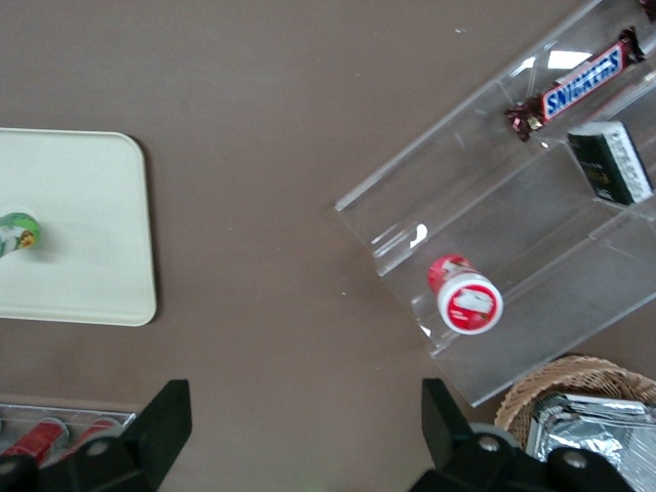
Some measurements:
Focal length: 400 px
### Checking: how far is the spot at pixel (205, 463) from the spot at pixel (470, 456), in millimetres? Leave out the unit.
662

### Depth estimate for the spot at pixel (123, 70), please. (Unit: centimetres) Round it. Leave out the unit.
48

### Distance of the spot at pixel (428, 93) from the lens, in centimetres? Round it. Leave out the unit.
47

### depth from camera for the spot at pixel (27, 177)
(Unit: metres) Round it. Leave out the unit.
0.52

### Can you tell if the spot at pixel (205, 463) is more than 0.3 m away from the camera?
Yes

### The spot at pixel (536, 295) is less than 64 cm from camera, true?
Yes

